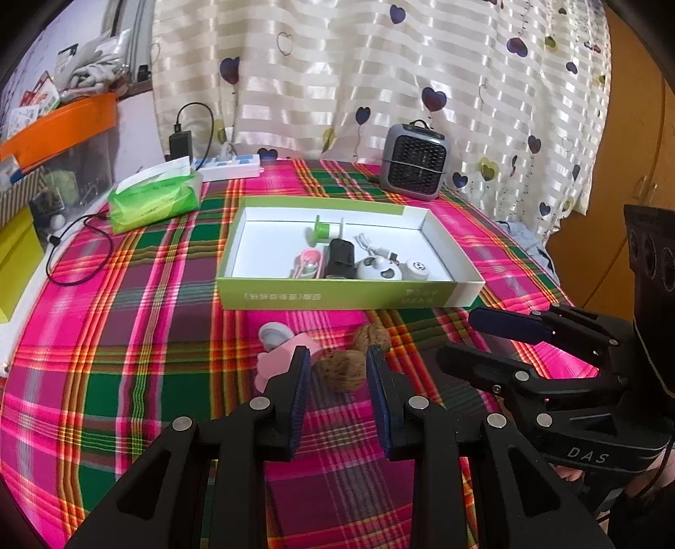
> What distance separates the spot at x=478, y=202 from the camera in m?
It's about 0.694 m away.
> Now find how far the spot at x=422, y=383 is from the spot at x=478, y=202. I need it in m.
approx 0.721 m
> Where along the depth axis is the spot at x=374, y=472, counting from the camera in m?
0.125 m.
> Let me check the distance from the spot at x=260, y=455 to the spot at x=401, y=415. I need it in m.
I get 0.045 m.
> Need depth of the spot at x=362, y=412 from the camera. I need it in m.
Roughly 0.155 m.
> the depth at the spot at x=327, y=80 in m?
Close to 0.408 m.
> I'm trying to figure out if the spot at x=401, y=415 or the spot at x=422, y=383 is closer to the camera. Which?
Looks like the spot at x=401, y=415.
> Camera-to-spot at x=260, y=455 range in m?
The depth is 0.064 m.
